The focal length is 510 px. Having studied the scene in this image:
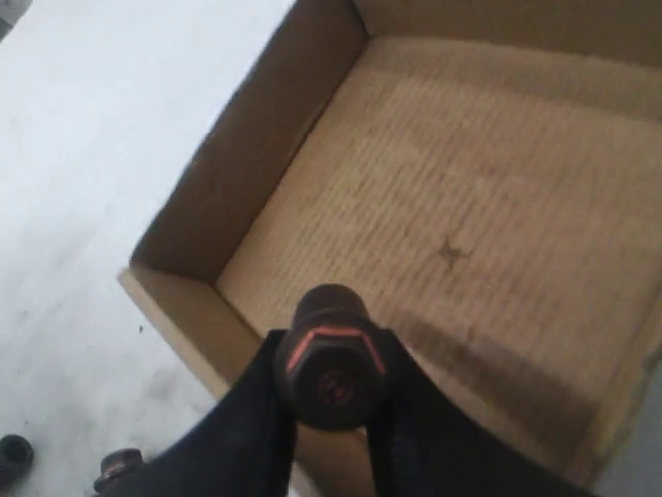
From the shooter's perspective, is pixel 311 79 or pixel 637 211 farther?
pixel 311 79

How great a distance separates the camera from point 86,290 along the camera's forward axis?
269 millimetres

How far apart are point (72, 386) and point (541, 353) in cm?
21.0

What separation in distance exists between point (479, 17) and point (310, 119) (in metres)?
0.080

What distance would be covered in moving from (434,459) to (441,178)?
0.123 m

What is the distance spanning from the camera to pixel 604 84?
6.27 inches

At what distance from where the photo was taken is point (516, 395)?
13.7 cm

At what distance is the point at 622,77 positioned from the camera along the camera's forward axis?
157 millimetres

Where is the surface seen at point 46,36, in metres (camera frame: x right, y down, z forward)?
(-0.271, -0.179, 0.487)

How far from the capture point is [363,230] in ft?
0.616

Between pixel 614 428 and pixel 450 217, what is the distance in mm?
76

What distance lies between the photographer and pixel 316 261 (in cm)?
19.3

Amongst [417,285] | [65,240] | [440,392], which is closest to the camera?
[440,392]

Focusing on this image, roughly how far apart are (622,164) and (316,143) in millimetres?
118

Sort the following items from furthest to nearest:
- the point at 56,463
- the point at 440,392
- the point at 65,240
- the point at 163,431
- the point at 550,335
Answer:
the point at 65,240
the point at 56,463
the point at 163,431
the point at 550,335
the point at 440,392

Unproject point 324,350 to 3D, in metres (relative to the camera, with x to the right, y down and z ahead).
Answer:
(-0.001, 0.020, 0.079)

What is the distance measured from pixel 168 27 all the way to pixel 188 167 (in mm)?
199

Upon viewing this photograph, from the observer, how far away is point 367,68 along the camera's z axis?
0.223 meters

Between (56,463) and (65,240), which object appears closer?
(56,463)

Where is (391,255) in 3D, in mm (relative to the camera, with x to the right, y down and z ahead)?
(21, 11, 177)

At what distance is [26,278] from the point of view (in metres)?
0.308

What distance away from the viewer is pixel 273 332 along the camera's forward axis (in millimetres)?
113
